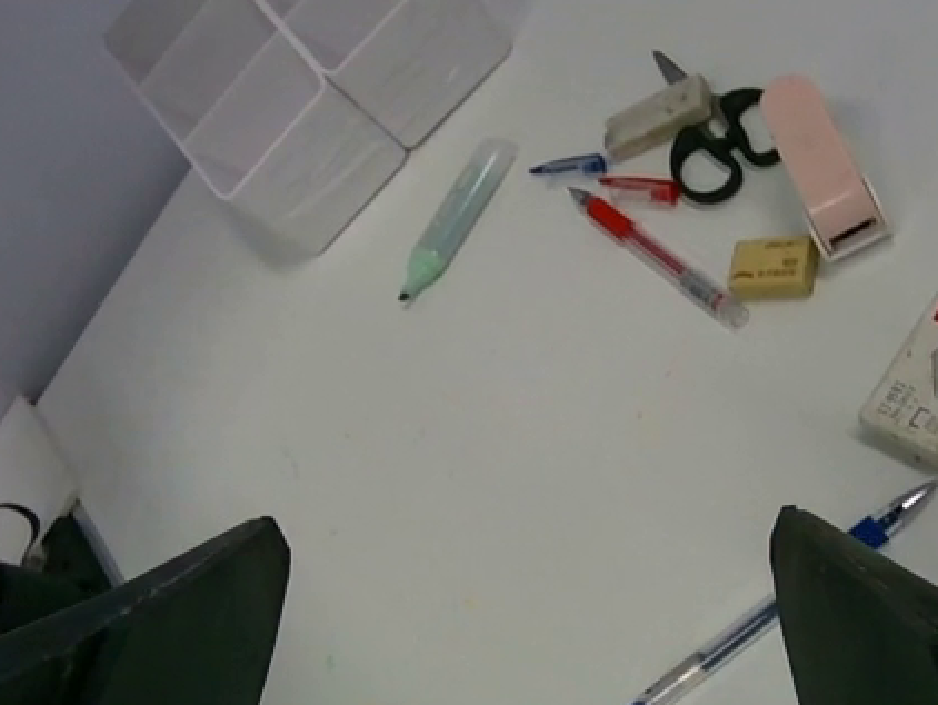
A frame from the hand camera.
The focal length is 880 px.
> Suppose the yellow eraser gets bumped leftward in the photo. Does that move it toward the centre?
yes
> Would the yellow eraser be left of centre in a horizontally flipped copy of this image?
yes
